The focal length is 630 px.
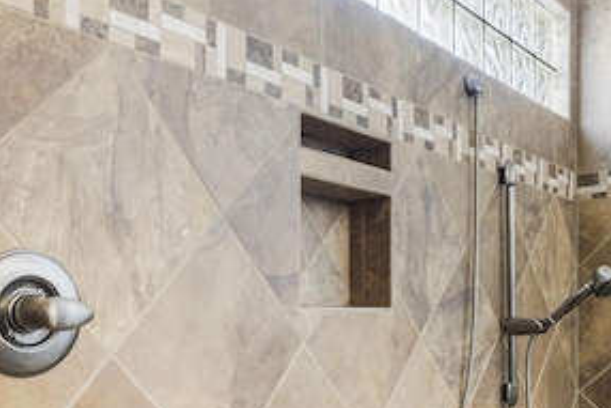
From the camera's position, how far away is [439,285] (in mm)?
1762

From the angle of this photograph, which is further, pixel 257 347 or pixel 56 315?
pixel 257 347

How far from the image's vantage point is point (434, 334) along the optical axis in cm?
173

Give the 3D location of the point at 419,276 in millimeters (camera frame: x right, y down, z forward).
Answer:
(283, 195, 1690)

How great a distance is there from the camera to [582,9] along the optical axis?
9.15 ft

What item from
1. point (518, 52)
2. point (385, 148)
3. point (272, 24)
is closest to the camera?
point (272, 24)

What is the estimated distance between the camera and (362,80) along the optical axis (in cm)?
158

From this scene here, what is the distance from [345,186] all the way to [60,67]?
0.73m

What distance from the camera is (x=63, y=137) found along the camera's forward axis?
0.94m

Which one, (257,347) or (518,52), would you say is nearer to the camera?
(257,347)

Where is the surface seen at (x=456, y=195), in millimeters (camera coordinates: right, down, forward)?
(402, -11, 1874)

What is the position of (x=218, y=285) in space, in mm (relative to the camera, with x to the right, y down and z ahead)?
(-163, 151, 1149)

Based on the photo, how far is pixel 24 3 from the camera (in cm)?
93

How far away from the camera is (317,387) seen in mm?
1337

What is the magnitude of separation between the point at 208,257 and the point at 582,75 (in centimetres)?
209

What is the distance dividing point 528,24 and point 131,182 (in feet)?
6.44

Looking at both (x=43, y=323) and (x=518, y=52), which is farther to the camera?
(x=518, y=52)

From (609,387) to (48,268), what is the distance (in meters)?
2.25

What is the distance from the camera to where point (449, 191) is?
1.85m

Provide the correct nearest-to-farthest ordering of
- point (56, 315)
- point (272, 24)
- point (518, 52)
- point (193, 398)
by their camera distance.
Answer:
point (56, 315) < point (193, 398) < point (272, 24) < point (518, 52)

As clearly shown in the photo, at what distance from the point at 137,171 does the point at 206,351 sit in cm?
34

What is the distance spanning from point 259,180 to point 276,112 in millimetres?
157

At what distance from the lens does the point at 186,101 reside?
1149mm
